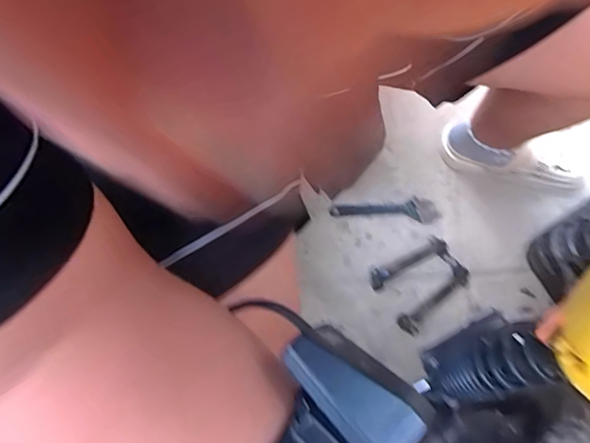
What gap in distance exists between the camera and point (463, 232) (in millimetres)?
803

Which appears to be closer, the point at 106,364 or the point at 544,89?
the point at 106,364

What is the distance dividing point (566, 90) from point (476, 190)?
0.429 m

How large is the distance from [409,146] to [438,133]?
0.063 m

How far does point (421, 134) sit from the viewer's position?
854 mm

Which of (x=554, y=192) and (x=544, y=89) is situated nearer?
(x=544, y=89)

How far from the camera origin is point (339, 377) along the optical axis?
214 millimetres

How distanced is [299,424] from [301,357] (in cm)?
2.7

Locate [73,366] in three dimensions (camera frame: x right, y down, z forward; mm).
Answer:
(-86, 56, 212)

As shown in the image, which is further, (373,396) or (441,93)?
(441,93)

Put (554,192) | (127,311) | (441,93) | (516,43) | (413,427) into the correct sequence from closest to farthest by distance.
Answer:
(413,427)
(127,311)
(516,43)
(441,93)
(554,192)

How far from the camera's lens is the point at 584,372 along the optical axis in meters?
0.233

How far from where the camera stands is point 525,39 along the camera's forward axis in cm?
38.9

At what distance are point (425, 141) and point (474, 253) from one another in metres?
0.233

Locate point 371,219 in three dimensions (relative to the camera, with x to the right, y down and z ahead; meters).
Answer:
(0.144, -0.005, 0.825)

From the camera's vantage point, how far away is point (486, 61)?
0.431 m

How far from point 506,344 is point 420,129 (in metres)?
0.483

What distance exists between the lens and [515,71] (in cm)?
41.0

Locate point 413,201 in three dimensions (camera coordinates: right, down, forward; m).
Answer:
(0.223, -0.037, 0.813)

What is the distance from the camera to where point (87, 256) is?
0.742 ft

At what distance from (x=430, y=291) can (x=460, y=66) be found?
17.60 inches

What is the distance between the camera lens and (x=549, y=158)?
0.727 m

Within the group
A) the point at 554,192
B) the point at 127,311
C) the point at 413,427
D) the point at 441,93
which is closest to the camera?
the point at 413,427
